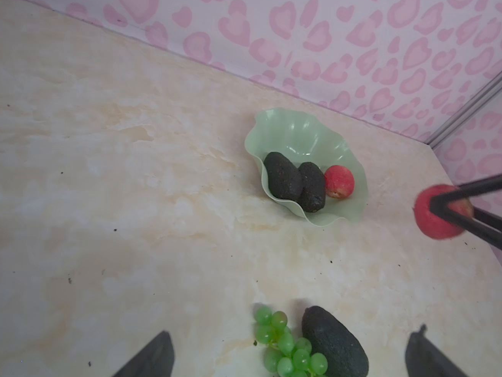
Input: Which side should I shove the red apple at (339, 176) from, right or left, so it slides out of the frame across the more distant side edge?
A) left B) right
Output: B
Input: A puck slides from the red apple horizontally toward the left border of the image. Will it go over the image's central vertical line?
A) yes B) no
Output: A
